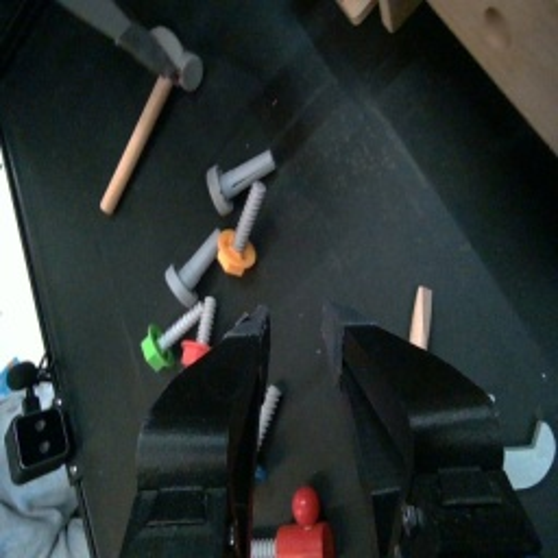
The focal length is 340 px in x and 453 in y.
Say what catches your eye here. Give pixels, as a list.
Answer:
- wooden-handled hammer (149, 116)

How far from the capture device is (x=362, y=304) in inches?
9.77

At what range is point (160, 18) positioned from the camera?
372 mm

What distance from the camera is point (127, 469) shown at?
0.322 metres
